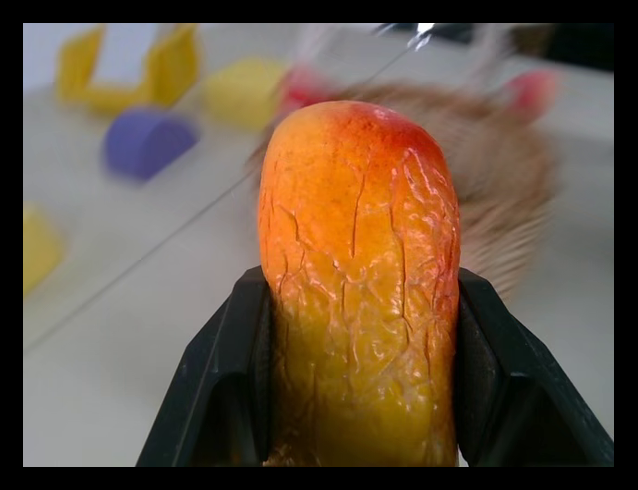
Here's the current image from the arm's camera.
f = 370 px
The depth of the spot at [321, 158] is 7.6 centimeters.
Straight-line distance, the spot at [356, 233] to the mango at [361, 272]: 0.8 centimeters.
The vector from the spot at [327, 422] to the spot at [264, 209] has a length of 4.5 centimeters.
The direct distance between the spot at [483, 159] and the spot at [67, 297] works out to 33.7 centimeters.
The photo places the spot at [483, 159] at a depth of 29.2 centimeters.
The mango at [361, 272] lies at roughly 6.9 centimeters from the camera.
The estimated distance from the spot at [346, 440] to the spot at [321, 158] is 5.4 centimeters.
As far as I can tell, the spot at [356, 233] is 7.0 centimeters from the camera.
